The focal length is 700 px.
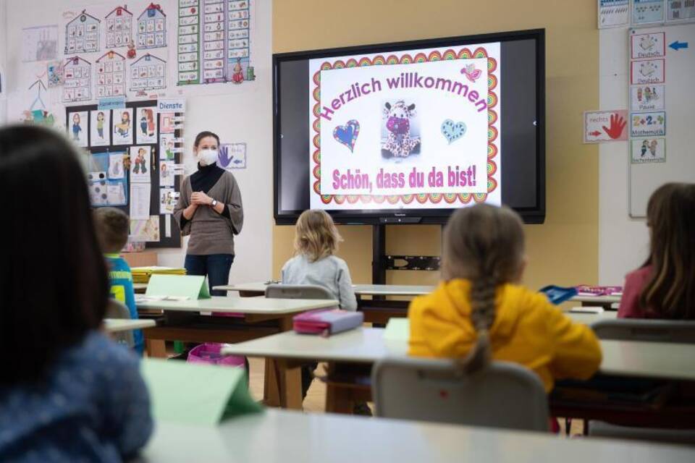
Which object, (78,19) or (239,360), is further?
(78,19)

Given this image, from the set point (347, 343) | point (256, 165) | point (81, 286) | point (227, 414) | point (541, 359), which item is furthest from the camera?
point (256, 165)

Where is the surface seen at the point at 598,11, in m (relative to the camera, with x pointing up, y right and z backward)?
(1.40, 1.59, -4.44)

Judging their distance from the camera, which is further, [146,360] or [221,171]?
[221,171]

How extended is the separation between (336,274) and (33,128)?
252 centimetres

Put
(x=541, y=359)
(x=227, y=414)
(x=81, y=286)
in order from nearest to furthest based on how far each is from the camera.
(x=81, y=286)
(x=227, y=414)
(x=541, y=359)

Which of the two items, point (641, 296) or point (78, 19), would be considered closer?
point (641, 296)

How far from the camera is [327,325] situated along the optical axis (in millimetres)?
1806

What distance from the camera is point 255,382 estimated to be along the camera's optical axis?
413cm

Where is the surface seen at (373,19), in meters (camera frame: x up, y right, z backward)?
(1.50, 0.19, -4.97)

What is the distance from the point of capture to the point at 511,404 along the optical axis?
1188mm

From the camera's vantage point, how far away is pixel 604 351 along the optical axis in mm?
1562

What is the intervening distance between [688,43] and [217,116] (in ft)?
10.9

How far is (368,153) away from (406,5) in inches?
43.0

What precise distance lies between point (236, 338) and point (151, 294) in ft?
1.37

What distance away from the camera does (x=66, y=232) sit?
669 mm

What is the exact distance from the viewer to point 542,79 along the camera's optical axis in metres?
4.28

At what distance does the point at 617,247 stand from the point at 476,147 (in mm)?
1101

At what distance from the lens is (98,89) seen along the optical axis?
5.83 metres

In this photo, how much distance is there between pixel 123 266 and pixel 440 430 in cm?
195

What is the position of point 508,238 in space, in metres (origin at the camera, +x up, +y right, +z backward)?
(-0.01, 0.31, -1.34)

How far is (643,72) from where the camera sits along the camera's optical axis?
4352mm

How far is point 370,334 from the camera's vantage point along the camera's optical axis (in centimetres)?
184
